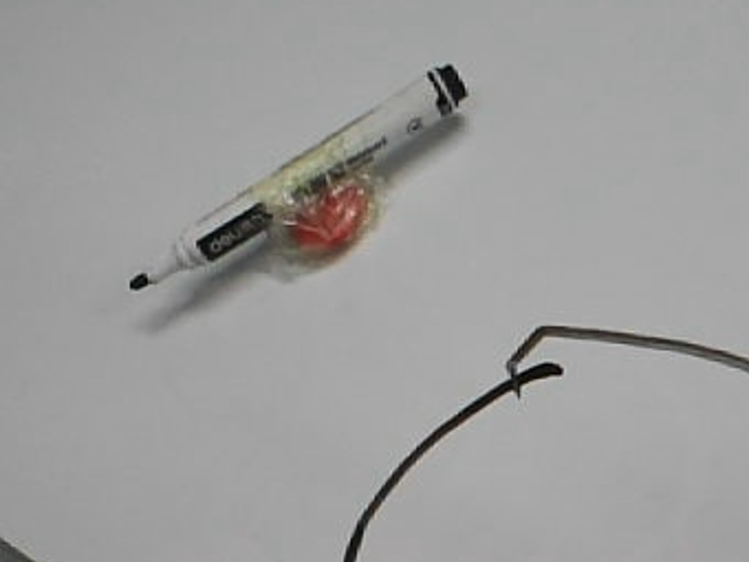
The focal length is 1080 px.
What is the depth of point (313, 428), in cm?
36.1
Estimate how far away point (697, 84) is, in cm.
35.1
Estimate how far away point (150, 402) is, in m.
0.394
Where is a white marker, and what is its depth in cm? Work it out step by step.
Position in the image: (419, 104)
Opposite edges: (134, 288), (461, 80)
Apparent size = sqrt((461 - 134)**2 + (288 - 80)**2) = 388 px
Physical size ~ 14.1 cm
Distance from the camera = focal length * physical size / apparent size = 1080 * 14.1 / 388 = 39.2 cm
